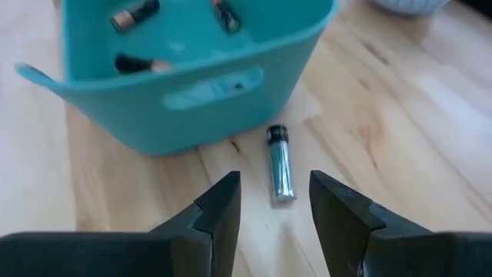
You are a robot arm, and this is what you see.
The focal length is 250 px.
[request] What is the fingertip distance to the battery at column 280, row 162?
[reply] Close to 1.8 in.
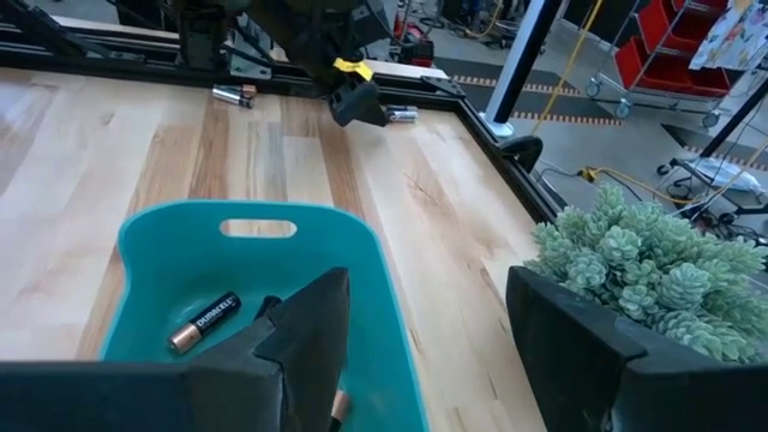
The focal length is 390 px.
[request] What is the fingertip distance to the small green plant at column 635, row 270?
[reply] Close to 6.5 in.
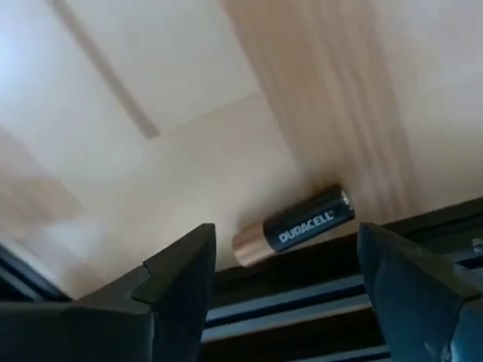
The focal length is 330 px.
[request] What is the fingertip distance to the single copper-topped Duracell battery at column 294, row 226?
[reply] Close to 0.6 in.
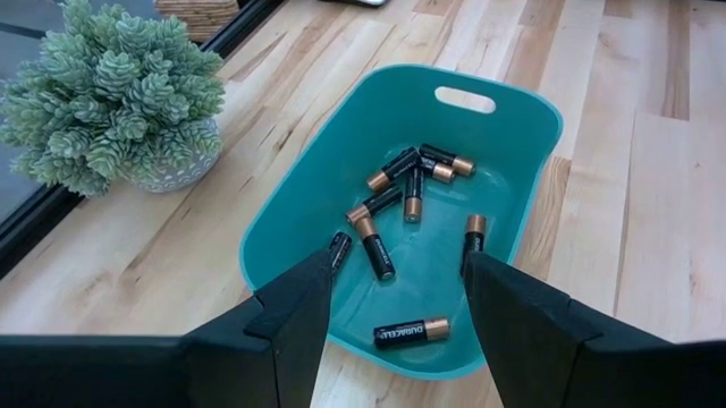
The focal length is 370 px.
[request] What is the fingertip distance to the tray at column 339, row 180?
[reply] Close to 7.2 in.
